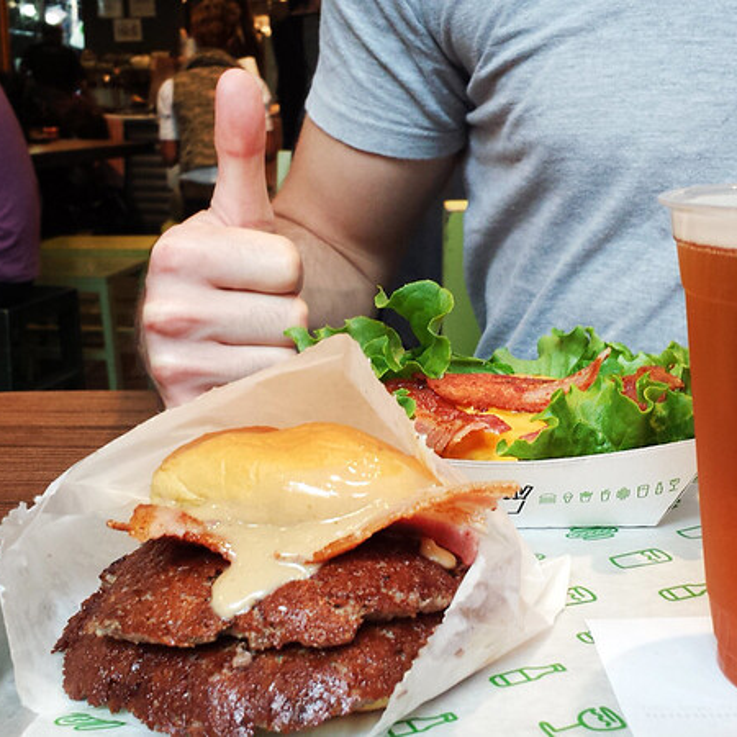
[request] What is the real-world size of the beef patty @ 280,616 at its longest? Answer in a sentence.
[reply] Lengthwise, the beef patty @ 280,616 comes in at around 9.9 centimeters.
